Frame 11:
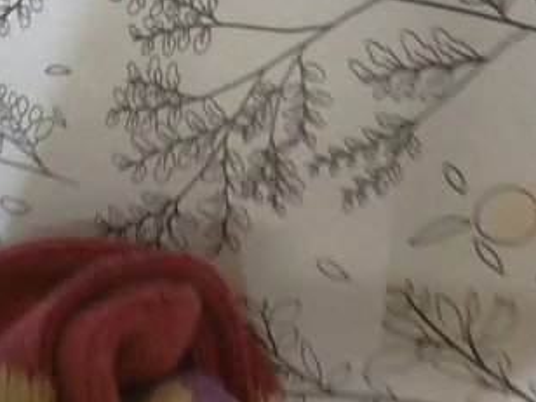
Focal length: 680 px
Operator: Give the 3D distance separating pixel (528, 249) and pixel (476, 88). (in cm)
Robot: 2.5
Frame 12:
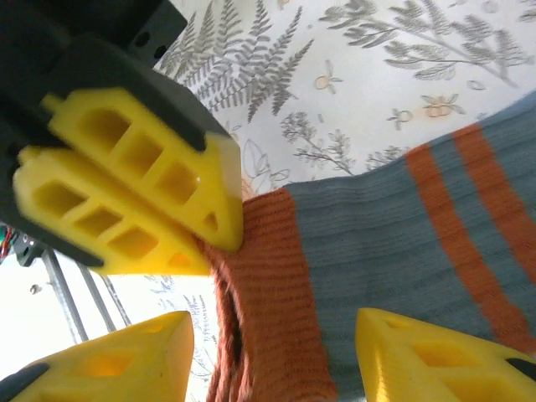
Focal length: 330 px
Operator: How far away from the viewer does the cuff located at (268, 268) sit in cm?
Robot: 10.7
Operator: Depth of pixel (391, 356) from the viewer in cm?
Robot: 6.7
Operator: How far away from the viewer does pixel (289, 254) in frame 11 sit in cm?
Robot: 11.3
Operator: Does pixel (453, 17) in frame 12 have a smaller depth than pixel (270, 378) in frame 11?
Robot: no
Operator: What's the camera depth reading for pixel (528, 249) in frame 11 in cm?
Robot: 10.3
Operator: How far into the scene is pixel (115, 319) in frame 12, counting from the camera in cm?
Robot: 23.9
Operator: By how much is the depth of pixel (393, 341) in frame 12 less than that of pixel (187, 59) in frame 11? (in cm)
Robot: 4.1
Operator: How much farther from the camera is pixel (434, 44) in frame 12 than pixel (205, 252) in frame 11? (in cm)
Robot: 3.6
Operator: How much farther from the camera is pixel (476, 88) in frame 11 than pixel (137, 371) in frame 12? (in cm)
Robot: 4.0
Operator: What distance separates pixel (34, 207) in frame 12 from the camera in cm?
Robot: 8.7
